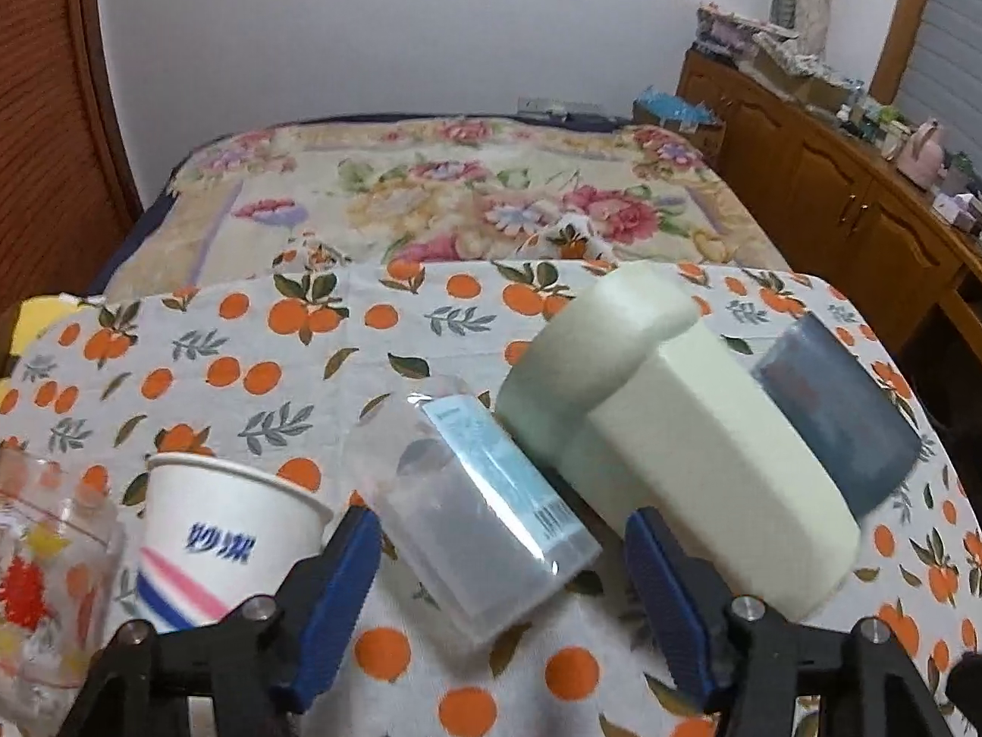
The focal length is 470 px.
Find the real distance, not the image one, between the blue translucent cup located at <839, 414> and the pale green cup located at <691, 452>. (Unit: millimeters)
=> ~113 millimeters
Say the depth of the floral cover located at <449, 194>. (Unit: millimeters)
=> Around 830 millimeters.
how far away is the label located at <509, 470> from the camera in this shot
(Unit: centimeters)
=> It's roughly 14.2 centimeters from the lens.
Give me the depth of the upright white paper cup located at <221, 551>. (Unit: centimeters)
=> Roughly 10.5 centimeters.
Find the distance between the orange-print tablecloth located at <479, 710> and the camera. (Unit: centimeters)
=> Maybe 13.8 centimeters.
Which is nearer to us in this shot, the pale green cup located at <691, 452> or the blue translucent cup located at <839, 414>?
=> The pale green cup is nearer the lens.
